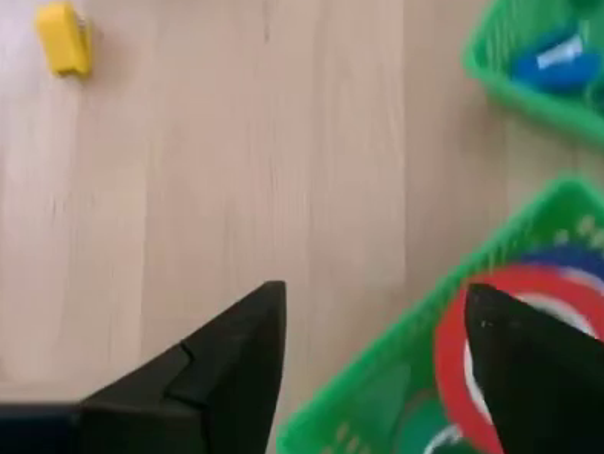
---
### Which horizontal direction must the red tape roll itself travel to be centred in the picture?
left

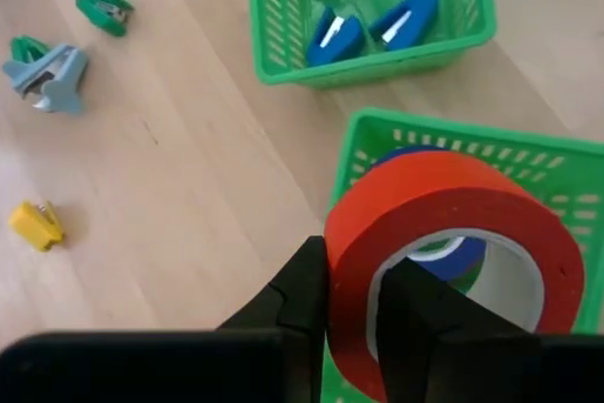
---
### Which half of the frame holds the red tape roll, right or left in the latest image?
right

